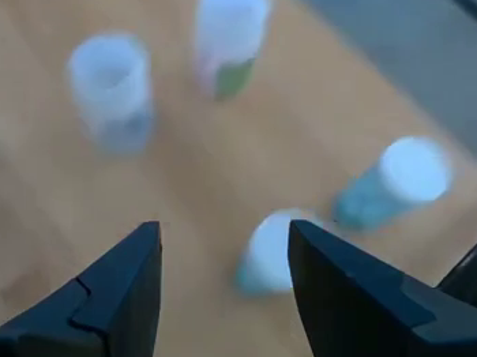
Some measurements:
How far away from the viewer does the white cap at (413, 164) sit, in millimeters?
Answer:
169 mm
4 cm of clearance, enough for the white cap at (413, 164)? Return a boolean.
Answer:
true
